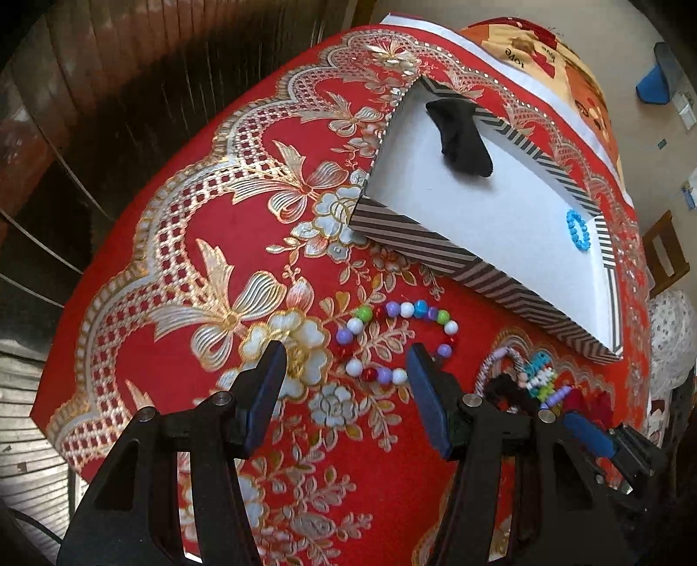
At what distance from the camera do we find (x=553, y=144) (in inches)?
12.31

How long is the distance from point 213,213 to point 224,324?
0.252 feet

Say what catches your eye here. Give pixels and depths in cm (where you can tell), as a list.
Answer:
- blue beaded ring [578, 230]
- multicoloured bead bracelet [392, 340]
- black scrunchie [464, 139]: 20.0 cm
- striped box [440, 257]: 16.1 cm
- chair [667, 257]

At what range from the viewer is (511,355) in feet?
0.560

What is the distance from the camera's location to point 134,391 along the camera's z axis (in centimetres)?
11.7

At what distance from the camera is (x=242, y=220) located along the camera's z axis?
0.166m

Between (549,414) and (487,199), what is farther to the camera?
(487,199)

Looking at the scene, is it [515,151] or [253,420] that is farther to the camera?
[515,151]

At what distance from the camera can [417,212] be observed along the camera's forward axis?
194mm

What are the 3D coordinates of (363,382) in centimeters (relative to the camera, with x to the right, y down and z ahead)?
(1.1, 5.7, 15.0)

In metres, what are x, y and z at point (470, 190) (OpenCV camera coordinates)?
(0.117, -0.089, 0.219)

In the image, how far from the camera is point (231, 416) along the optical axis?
0.071 meters

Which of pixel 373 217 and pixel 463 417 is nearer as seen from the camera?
pixel 463 417

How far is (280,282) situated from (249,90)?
0.216 meters

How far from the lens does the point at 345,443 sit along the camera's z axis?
0.136 m

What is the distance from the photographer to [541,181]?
0.880 ft

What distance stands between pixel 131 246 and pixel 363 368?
0.580 feet

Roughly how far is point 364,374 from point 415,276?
0.245ft
